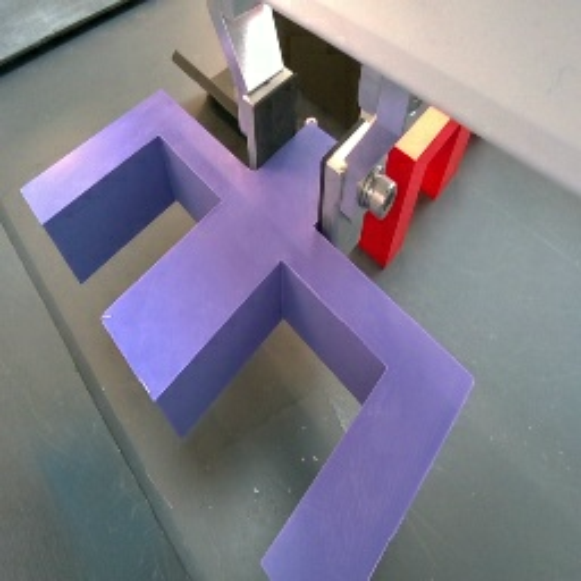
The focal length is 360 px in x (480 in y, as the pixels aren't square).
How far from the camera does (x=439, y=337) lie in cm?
20.8

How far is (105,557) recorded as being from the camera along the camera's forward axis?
142mm

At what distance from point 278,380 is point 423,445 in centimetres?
10.8

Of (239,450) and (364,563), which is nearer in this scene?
(364,563)

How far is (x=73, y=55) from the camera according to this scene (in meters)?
0.337

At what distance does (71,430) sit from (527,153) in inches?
7.57

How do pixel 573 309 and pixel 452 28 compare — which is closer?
pixel 452 28

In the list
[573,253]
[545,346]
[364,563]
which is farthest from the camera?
[573,253]

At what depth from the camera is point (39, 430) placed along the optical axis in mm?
161

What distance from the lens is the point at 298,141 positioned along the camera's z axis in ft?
0.496

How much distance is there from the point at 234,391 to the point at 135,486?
0.059 m

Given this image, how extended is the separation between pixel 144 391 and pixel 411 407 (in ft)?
0.487

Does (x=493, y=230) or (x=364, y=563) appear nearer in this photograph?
(x=364, y=563)

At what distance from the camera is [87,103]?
1.003 feet

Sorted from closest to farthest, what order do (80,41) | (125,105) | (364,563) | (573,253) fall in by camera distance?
(364,563), (573,253), (125,105), (80,41)

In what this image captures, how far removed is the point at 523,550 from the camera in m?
0.162

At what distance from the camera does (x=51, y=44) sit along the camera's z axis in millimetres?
346

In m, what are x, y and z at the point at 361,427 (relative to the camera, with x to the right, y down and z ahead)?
(0.022, 0.029, 0.101)

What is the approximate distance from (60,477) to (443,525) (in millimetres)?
175

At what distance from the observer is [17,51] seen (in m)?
0.320

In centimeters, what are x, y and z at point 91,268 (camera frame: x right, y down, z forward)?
(-8.9, -0.7, 16.2)

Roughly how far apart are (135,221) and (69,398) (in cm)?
7.7

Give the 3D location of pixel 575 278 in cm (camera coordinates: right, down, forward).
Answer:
(18.7, -0.6, 22.5)
